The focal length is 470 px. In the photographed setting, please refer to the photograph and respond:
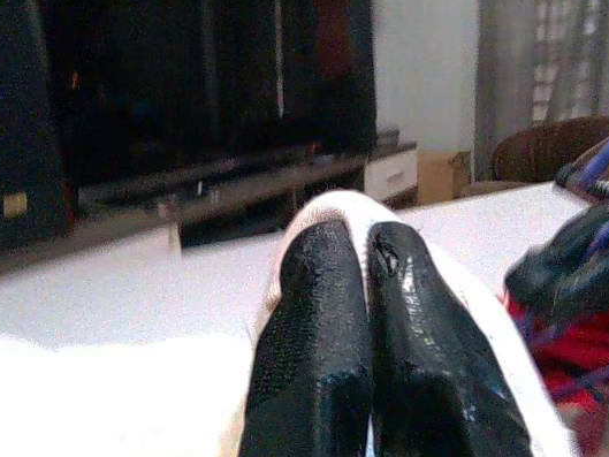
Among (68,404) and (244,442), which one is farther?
(68,404)

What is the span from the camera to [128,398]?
0.333 m

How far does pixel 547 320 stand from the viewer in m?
0.191

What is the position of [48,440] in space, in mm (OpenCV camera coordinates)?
(-158, 131, 298)

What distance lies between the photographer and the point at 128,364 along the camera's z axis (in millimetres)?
384

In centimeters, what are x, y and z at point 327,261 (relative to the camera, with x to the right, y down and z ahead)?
(0.4, 0.6, 7.8)

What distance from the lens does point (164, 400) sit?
325mm

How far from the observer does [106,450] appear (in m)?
0.282

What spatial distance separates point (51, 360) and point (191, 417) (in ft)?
0.511

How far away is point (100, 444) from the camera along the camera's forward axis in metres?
0.288

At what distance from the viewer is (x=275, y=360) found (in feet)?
0.211

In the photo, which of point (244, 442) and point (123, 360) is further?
point (123, 360)

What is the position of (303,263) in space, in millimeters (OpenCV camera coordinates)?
(0, 6, 79)

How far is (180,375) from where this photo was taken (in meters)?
0.355

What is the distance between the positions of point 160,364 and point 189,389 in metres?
0.054

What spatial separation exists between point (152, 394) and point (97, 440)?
1.88 inches

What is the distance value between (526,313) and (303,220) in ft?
0.445

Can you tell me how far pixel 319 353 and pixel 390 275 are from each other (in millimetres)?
20

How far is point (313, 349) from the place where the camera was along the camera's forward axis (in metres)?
0.062

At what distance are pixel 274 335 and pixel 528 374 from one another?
1.57 inches
